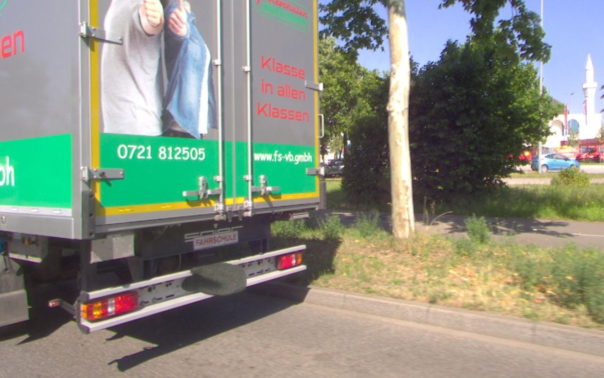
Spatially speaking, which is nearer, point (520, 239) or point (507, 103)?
point (520, 239)

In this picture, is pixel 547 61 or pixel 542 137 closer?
pixel 547 61

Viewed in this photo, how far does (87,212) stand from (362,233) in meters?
6.29

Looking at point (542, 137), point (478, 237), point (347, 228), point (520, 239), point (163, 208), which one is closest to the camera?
point (163, 208)

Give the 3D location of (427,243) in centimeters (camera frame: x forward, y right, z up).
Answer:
(673, 187, -77)

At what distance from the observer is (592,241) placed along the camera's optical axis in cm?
807

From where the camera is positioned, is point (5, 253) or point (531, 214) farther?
point (531, 214)

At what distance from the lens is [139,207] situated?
3.23 meters

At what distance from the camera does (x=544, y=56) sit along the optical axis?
8.78m

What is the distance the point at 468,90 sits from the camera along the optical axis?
1202 centimetres

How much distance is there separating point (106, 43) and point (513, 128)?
12662 mm

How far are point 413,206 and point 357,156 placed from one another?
27.4 feet

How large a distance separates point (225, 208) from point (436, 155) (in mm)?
9914

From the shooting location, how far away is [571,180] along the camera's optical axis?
1651 cm

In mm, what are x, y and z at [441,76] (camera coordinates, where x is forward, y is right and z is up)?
(11965, 3762, 2922)

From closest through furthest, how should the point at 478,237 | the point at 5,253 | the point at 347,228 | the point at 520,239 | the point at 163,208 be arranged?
1. the point at 163,208
2. the point at 5,253
3. the point at 478,237
4. the point at 520,239
5. the point at 347,228

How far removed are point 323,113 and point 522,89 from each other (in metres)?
10.2

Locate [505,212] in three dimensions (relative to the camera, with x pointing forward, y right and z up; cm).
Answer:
(1171, 539, -61)

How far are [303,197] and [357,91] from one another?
20.5m

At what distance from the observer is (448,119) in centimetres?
1260

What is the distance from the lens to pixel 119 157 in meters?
3.26

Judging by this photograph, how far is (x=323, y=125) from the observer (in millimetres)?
4568

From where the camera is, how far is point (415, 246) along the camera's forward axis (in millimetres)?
6514
